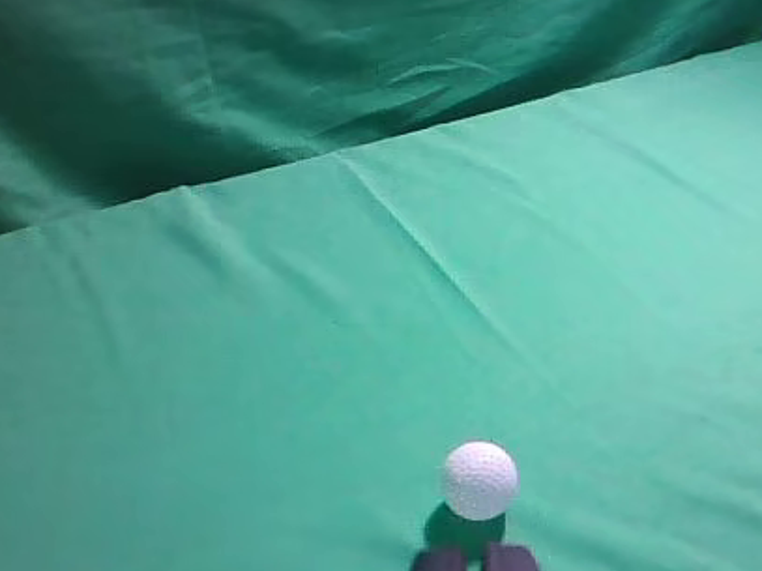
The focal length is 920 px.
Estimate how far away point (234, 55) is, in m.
0.732
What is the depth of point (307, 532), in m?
0.479
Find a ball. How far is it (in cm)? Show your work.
Position in the image: (480, 470)
Opposite edges: (481, 442), (481, 519)
Size in pixels = 519 - 442 = 77 px
Real size: about 3.9 cm
Distance from the camera = focal length * real size / size in pixels = 920 * 3.9 / 77 = 46.6 cm
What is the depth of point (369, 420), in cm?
54.3
